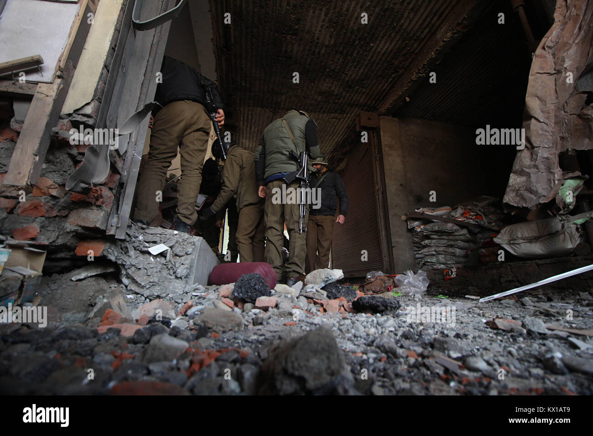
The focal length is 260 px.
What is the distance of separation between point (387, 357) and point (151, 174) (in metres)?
2.11

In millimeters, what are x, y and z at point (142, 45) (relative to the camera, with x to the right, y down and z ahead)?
(-1113, -1245, 1904)

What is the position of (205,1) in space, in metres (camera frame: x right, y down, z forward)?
(-1.10, -2.60, 3.16)

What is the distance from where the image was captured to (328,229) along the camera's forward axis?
388 centimetres

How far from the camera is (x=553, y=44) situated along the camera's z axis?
1.97 meters

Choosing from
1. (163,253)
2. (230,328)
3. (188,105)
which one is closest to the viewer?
(230,328)

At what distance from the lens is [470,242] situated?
12.1 ft

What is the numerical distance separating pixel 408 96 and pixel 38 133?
15.2 ft

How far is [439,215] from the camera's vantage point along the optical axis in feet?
12.8

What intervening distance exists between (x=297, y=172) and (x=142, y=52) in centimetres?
156

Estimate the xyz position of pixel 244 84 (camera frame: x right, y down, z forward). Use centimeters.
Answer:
(-83, -215, 423)

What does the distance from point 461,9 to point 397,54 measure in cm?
83

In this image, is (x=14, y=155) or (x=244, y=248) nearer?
(x=14, y=155)

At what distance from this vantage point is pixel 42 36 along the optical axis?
1.42 m

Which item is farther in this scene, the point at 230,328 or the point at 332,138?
the point at 332,138

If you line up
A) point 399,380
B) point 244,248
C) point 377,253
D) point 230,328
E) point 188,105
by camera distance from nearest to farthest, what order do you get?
1. point 399,380
2. point 230,328
3. point 188,105
4. point 244,248
5. point 377,253

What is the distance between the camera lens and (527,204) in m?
2.02

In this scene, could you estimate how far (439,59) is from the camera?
3.48 m

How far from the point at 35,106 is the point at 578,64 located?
344cm

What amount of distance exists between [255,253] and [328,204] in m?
1.31

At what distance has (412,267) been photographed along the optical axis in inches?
160

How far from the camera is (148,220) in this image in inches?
80.2

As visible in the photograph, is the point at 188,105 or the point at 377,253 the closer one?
the point at 188,105
